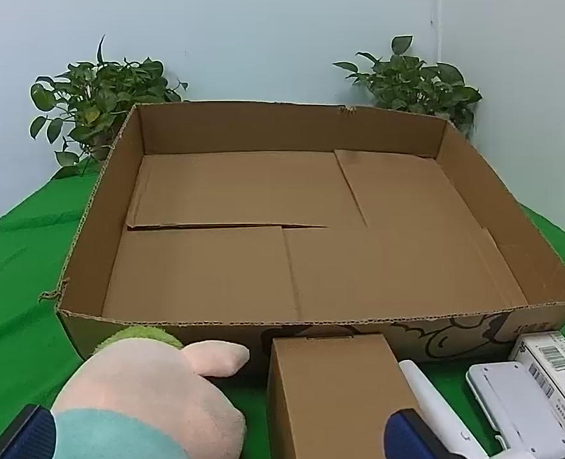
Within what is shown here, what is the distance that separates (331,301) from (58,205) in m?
0.567

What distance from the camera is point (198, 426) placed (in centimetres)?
14.7

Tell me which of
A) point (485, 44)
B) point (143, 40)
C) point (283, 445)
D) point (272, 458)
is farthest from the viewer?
point (143, 40)

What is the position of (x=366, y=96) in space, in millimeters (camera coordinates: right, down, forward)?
(295, -460, 1289)

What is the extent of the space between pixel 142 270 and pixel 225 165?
0.648 ft

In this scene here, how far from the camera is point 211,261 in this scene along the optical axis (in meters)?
0.348

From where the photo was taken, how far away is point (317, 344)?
0.221m

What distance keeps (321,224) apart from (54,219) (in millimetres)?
445

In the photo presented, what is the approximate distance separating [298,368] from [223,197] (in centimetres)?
26.0

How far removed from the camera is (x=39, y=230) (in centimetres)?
53.2

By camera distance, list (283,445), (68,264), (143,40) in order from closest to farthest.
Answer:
(283,445)
(68,264)
(143,40)

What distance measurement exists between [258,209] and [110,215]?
0.152 meters

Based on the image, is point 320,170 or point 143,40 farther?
point 143,40

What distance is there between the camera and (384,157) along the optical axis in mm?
525

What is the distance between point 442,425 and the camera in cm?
20.4

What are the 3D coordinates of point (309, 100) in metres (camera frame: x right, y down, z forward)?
(0.099, -0.431, 1.276)

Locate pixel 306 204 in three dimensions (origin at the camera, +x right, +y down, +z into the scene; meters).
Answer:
(0.027, -0.027, 0.431)

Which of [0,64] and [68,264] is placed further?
[0,64]

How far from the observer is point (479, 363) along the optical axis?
0.968ft

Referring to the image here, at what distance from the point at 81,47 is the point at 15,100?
309 millimetres

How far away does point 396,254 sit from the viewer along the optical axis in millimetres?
384

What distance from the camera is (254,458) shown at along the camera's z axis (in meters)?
0.204

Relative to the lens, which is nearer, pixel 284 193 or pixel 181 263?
pixel 181 263
